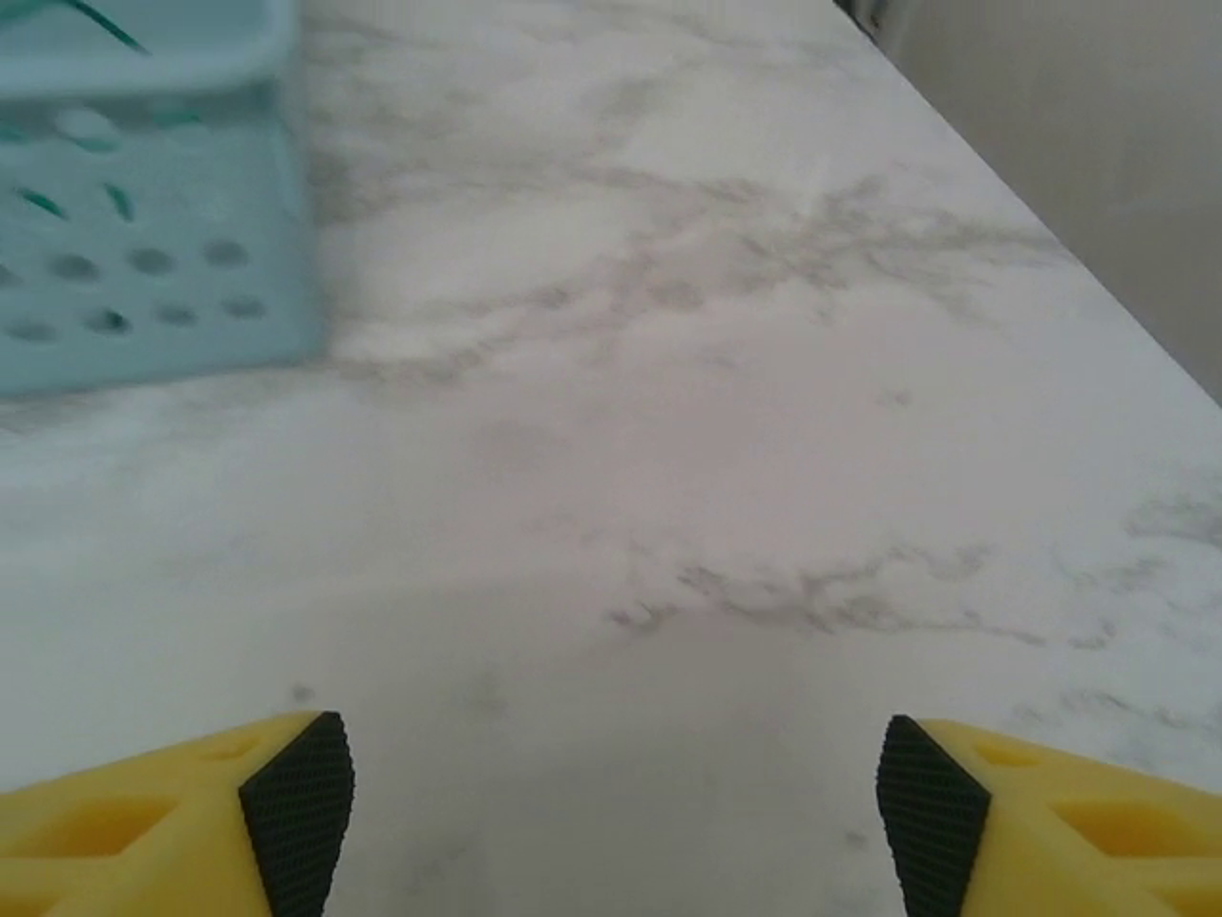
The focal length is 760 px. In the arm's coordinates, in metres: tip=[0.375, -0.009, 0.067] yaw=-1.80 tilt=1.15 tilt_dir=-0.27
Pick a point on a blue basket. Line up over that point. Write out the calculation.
Blue basket: pixel (134, 211)
Spot straight below the gripper: (586, 856)
Error right in the image ≈ -0.096 m
Error up in the image ≈ 0.098 m
Image right, in the arm's axes = (cos(yaw), sin(yaw)) = (cos(-1.80), sin(-1.80)) = (-0.227, -0.974)
Image up, in the arm's axes = (-sin(yaw), cos(yaw)) = (0.974, -0.227)
Move = error right * image right + error up * image up = -0.096 * (-0.227, -0.974) + 0.098 * (0.974, -0.227) = (0.117, 0.071) m
New position = tip + move = (0.375, -0.009) + (0.117, 0.071) = (0.492, 0.062) m
Distance to move = sqrt(0.117^2 + 0.071^2) = 0.137 m
Already lined up (within 0.02 m)? 0.137 >= 0.02, so no
